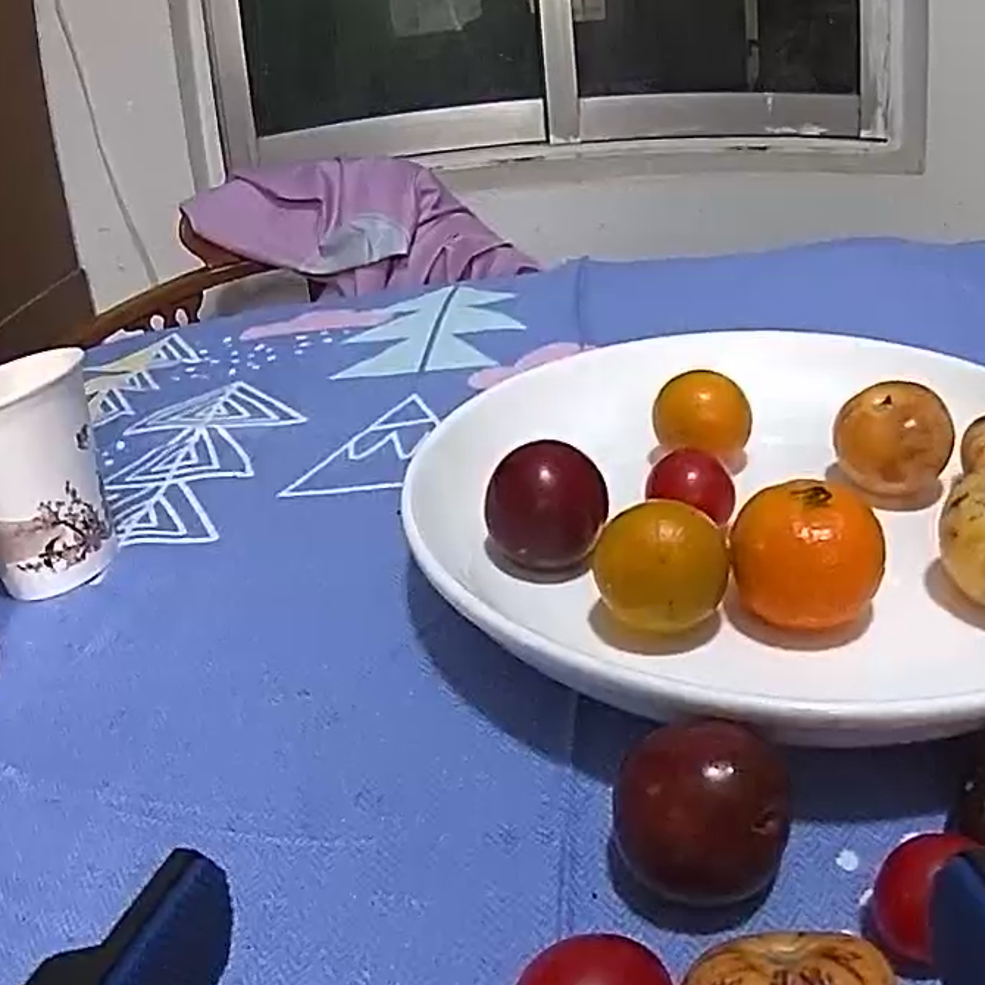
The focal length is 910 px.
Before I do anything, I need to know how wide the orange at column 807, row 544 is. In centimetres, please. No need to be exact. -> 4 centimetres
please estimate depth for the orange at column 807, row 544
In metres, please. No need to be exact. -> 0.24 metres
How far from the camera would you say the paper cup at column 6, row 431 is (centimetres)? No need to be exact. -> 27 centimetres
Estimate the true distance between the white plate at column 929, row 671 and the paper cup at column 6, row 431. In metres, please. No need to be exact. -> 0.32 metres
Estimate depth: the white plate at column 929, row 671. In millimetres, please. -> 239 millimetres
